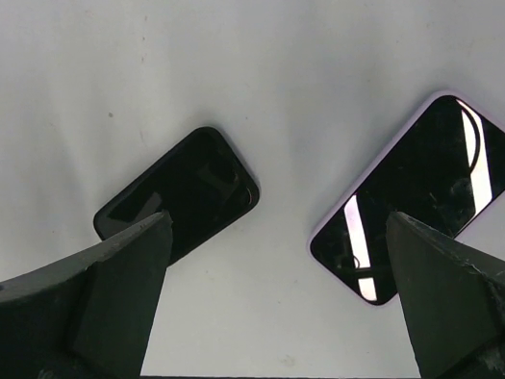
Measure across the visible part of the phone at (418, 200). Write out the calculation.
True size: about 14.9 cm
Edge pixels: (346, 284), (489, 120)
Apparent size = sqrt((489 - 346)^2 + (284 - 120)^2) = 218 px
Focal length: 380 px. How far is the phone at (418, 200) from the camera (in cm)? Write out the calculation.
Distance from the camera = focal length * true size / apparent size = 380 * 14.9 / 218 = 26.0 cm
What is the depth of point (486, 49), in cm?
23.6
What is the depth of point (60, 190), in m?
0.36
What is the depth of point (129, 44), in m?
0.31
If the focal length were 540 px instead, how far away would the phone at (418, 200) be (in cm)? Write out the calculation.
Distance from the camera = focal length * true size / apparent size = 540 * 14.9 / 218 = 36.9 cm
